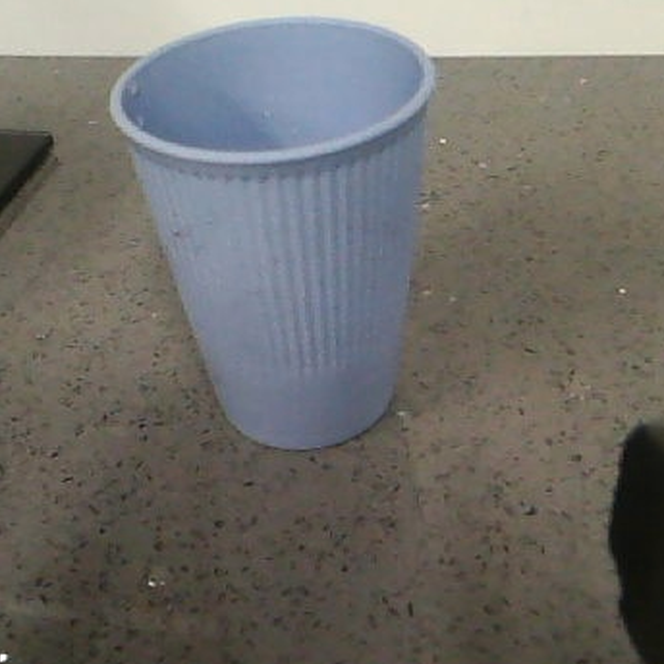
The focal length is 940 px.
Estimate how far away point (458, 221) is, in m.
0.370
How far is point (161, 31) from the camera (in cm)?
52.1
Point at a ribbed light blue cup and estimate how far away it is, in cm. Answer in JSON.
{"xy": [276, 130], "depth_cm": 27.4}
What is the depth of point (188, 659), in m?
0.225
